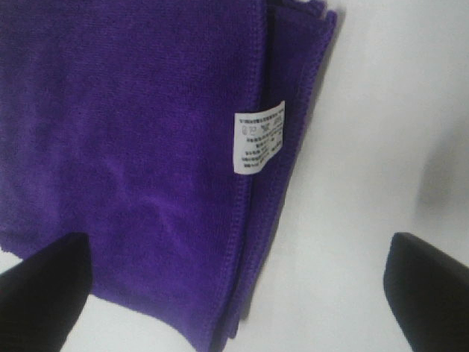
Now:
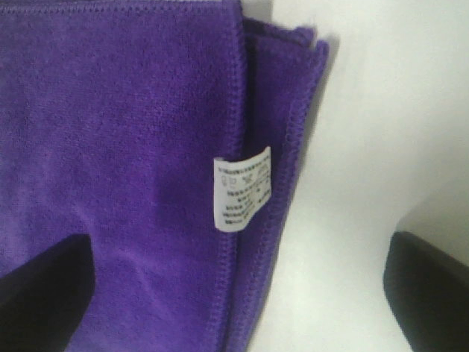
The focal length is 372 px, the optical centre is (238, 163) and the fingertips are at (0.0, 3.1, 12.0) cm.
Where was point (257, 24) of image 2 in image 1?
out of view
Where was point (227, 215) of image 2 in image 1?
[245, 159]
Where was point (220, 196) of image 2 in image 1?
[240, 144]
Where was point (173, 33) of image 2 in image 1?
[204, 3]
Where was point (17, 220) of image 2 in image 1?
[49, 172]
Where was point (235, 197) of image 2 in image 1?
[254, 143]
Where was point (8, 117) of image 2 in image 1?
[46, 78]
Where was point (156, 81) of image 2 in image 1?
[186, 46]
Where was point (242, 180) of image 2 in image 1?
[261, 128]
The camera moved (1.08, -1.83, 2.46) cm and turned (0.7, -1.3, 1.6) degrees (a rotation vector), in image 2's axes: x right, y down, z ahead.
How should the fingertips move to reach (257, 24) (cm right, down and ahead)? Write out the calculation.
In image 1: out of view, so can't triangulate
Estimated depth ≈ 13.1 cm
Right of the camera = (x - centre x) × depth / focal length = (257 - 238) × 13.1 / 372 = 0.7 cm
Down from the camera = (y - centre y) × depth / focal length = (24 - 163) × 13.1 / 372 = -4.9 cm
From the fingertips = (right, down, depth) - fingertips = (0.7, -4.9, 13.1) - (0.0, 3.1, 12.0) = (0.7, -8.0, 1.1) cm
Between the fingers? no
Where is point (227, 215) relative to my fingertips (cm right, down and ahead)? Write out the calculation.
In image 1: (245, 159)
Lens distortion: small
Corrected for the turn = (245, 159) rotated by (-0.7, 1.3, -1.6) degrees = (253, 163)
Parallax in y = 163 - 215 = -52 px
Pixels from centre = 163 - 163 = 0 px
Depth = (focal length × move down - pixels from centre × move ahead) / parallax = (372 × (-1.83) - 0 × 2.46) / (-52) = (-680.76 - 0) / (-52) = -680.76 / (-52) = 13.1 cm
Right of the camera = (x - centre x) × depth / focal length = (227 - 238) × 13.1 / 372 = -0.4 cm
Down from the camera = (y - centre y) × depth / focal length = (215 - 163) × 13.1 / 372 = 1.8 cm
From the fingertips = (right, down, depth) - fingertips = (-0.4, 1.8, 13.1) - (0.0, 3.1, 12.0) = (-0.4, -1.3, 1.1) cm
Between the fingers? maybe
